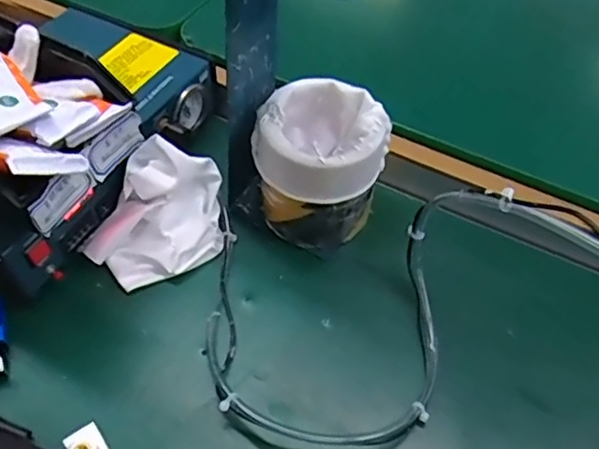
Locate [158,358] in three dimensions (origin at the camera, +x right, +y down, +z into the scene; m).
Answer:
(-0.094, 0.090, 0.400)

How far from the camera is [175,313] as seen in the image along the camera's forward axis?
422mm

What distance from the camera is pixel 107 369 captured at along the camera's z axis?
0.395 m

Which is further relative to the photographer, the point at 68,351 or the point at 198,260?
the point at 198,260

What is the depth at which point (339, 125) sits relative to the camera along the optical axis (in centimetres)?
44.1

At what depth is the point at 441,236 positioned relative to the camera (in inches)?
17.51

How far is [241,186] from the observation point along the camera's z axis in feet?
1.590

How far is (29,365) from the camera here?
0.393m

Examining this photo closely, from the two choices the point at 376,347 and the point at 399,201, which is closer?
the point at 376,347

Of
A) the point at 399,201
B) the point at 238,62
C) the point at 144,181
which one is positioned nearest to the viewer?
the point at 238,62

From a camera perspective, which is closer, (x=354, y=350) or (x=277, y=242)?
(x=354, y=350)

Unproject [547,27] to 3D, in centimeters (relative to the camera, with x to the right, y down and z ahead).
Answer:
(36.3, -28.8, 86.5)

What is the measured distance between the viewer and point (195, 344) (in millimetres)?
407

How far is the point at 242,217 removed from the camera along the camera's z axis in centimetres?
47.3

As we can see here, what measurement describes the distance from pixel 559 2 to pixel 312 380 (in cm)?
68.2

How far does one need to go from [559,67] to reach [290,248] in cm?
69.5

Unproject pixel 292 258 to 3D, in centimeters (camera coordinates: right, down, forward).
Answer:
(-0.5, 2.6, 45.4)

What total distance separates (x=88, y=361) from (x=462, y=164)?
31.1 centimetres

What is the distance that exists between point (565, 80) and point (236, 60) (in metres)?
0.772

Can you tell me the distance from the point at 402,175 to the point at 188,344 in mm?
216

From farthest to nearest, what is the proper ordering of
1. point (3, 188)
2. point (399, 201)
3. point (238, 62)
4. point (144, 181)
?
point (399, 201) > point (144, 181) > point (238, 62) > point (3, 188)

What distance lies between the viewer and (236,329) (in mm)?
412
